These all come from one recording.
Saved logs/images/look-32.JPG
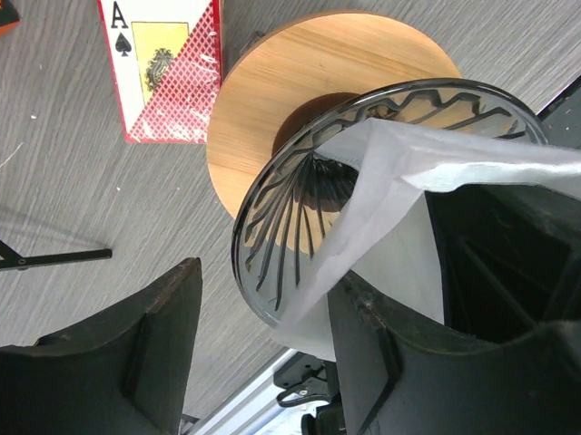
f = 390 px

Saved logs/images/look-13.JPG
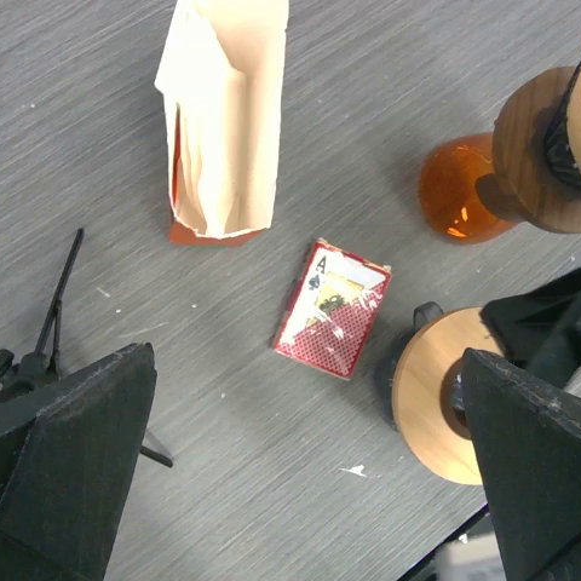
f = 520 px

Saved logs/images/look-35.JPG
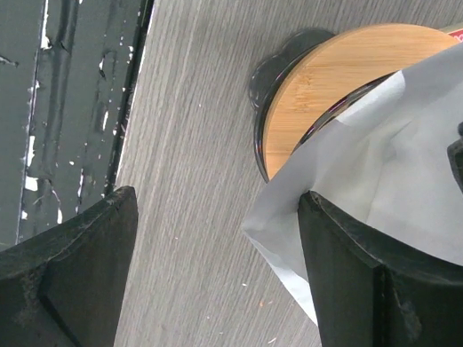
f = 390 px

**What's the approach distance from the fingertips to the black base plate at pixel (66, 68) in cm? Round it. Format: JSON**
{"value_cm": 13}

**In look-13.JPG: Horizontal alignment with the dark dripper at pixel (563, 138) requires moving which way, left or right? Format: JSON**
{"value": "right"}

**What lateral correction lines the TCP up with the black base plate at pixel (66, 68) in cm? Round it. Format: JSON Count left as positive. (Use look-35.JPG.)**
{"left_cm": 10}

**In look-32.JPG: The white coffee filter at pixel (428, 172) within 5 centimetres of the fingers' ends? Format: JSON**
{"value": false}

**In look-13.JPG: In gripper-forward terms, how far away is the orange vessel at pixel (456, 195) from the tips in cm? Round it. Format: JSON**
{"value_cm": 23}

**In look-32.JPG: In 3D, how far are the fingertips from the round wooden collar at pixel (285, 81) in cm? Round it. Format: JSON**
{"value_cm": 8}

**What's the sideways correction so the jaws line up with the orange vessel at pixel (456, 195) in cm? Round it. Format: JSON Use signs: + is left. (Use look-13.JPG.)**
{"left_cm": -11}

